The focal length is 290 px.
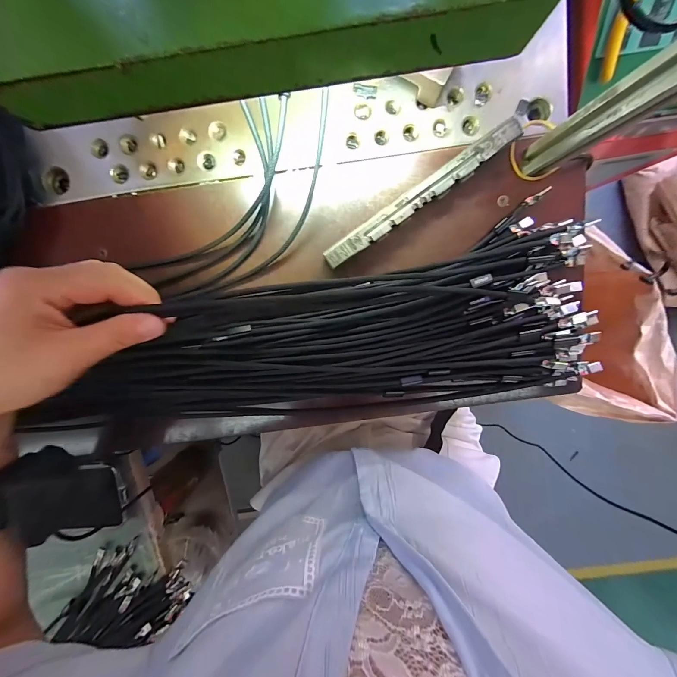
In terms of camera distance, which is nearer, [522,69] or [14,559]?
[14,559]

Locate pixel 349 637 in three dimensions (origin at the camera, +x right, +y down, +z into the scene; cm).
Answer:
(0.6, 16.2, 15.9)

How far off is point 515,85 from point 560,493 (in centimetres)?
64.3

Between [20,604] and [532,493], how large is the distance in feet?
2.45

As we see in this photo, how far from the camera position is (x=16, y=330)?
0.498 feet

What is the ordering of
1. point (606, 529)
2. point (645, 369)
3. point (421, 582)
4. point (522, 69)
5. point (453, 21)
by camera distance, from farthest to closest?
point (645, 369) > point (606, 529) > point (522, 69) > point (421, 582) > point (453, 21)

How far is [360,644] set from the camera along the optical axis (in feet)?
0.52

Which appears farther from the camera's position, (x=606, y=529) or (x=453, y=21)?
(x=606, y=529)

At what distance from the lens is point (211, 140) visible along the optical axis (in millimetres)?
244

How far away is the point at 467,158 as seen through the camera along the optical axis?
227 mm

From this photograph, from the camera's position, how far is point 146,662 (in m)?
0.20

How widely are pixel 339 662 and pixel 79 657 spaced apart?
0.18 metres

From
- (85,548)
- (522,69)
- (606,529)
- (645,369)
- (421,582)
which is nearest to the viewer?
(421,582)

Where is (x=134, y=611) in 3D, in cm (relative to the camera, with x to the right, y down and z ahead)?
(-23.8, 31.9, 34.4)

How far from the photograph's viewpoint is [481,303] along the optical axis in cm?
23.8

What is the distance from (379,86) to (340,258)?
0.14 metres

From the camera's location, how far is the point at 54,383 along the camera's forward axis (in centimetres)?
16.7

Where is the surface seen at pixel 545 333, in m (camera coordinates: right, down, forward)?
(0.174, -0.004, 0.248)

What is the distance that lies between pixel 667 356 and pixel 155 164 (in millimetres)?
812

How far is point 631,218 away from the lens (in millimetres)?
1060

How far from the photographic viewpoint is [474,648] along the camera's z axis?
0.15 metres

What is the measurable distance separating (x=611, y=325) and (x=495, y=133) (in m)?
0.56
